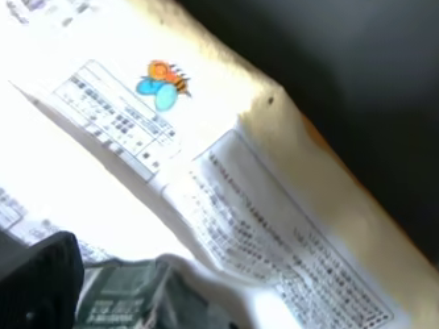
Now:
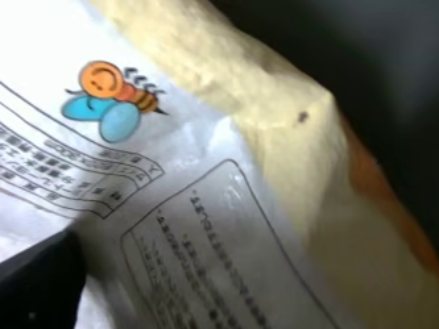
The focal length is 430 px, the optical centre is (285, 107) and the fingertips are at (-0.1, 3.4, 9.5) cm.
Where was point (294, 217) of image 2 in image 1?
[278, 164]
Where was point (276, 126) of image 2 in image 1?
[257, 105]
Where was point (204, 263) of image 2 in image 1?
[223, 193]
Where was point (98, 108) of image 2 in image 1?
[155, 86]
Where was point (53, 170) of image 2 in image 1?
[124, 128]
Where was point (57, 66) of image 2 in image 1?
[136, 61]
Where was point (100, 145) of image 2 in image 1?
[154, 111]
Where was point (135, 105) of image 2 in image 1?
[174, 86]
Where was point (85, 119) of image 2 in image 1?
[147, 93]
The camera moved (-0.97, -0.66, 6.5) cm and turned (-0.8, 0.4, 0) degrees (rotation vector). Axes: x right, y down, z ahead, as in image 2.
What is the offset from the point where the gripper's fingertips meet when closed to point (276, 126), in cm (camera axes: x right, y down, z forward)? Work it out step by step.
Match in image 1: (257, 105)
Lens distortion: small
Corrected for the turn = (257, 105) rotated by (0.8, -0.4, 0) degrees = (254, 99)
Parallax in y = 99 - 126 = -27 px
Pixels from centre = 99 - 107 = -8 px
Depth = (focal length * move down - pixels from centre * move ahead) / parallax = (430 * (-0.66) - (-8) * 6.5) / (-27) = (-283.8 - (-52)) / (-27) = -231.8 / (-27) = 8.6 cm
Right of the camera = (x - centre x) * depth / focal length = (276 - 285) * 8.6 / 430 = -0.2 cm
Down from the camera = (y - centre y) * depth / focal length = (126 - 107) * 8.6 / 430 = 0.4 cm
Offset = (right, down, depth) - fingertips = (-0.2, 0.4, 8.6) - (-0.1, 3.4, 9.5) = (-0.1, -3.0, -0.9) cm
Would closing now pinch that exact spot? no
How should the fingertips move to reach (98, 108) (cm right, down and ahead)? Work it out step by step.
Match in image 1: (155, 86)
Lens distortion: small
Corrected for the turn = (155, 86) rotated by (0.8, -0.4, 0) degrees = (152, 80)
Parallax in x = 152 - 98 = 54 px
Pixels from centre = 152 - 285 = -133 px
Depth = (focal length * move right - pixels from centre * move ahead) / parallax = (430 * (-0.97) - (-133) * 6.5) / 54 = (-417.1 - (-864.5)) / 54 = 447.4 / 54 = 8.3 cm
Right of the camera = (x - centre x) * depth / focal length = (98 - 285) * 8.3 / 430 = -3.6 cm
Down from the camera = (y - centre y) * depth / focal length = (108 - 107) * 8.3 / 430 = 0.0 cm
Offset = (right, down, depth) - fingertips = (-3.6, 0.0, 8.3) - (-0.1, 3.4, 9.5) = (-3.5, -3.4, -1.2) cm
Would closing now pinch that exact spot? no
